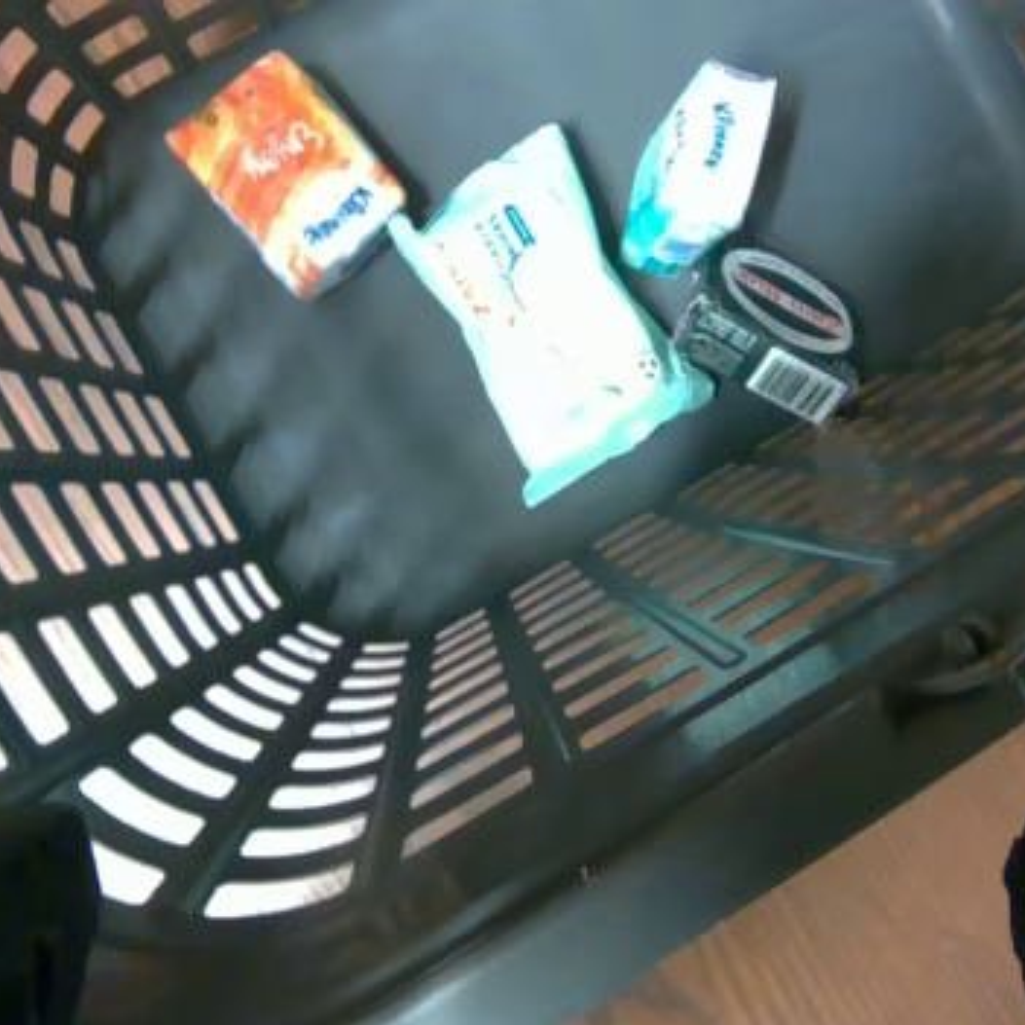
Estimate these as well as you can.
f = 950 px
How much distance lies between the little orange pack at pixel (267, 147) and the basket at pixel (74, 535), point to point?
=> 17.1 cm.
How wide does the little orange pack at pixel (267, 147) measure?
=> 7.5 cm.
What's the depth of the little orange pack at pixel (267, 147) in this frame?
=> 33.8 cm.
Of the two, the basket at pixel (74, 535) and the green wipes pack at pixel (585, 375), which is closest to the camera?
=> The basket.
